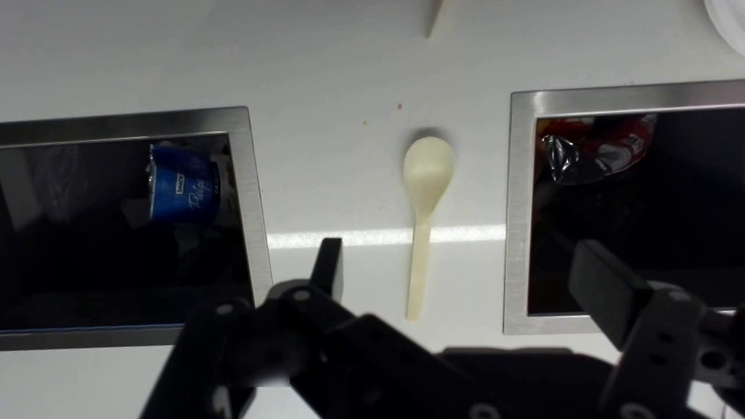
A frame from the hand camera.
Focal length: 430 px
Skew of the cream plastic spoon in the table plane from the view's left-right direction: 89 degrees
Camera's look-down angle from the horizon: 74 degrees
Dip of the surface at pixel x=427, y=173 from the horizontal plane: 9 degrees
